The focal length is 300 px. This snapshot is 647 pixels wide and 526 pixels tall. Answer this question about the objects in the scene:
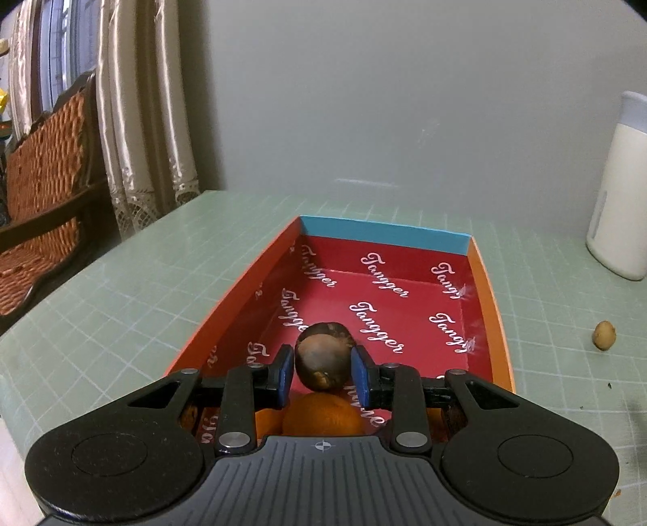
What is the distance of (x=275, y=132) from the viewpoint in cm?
52.7

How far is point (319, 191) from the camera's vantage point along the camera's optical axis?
0.558 metres

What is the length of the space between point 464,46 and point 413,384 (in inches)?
19.39

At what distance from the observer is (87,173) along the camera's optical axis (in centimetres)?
55.8

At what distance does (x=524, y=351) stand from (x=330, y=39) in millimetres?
526

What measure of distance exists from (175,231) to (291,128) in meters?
0.283

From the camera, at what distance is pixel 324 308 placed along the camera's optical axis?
0.846ft

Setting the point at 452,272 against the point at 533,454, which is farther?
the point at 452,272

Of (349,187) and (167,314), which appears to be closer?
(167,314)

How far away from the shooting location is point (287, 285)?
273mm

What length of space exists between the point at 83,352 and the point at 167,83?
1.755ft

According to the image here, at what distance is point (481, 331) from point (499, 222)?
310 mm

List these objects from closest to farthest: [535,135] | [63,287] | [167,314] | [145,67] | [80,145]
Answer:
[167,314]
[63,287]
[535,135]
[145,67]
[80,145]

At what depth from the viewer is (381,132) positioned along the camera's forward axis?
45.7 centimetres

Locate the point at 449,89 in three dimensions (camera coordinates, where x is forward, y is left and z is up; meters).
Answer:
(0.373, -0.197, 0.294)

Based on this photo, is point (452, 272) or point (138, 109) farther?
point (138, 109)

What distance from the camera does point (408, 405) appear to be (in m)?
0.076

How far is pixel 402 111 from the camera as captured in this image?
424 mm

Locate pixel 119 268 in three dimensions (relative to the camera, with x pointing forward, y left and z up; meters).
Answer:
(0.332, 0.265, 0.014)

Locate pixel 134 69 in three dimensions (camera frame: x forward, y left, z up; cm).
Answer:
(41.2, 37.9, 42.3)

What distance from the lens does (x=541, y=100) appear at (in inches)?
12.33

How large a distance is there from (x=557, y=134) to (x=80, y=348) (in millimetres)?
679

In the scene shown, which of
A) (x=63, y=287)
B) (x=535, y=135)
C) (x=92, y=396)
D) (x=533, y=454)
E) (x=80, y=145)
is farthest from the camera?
(x=80, y=145)
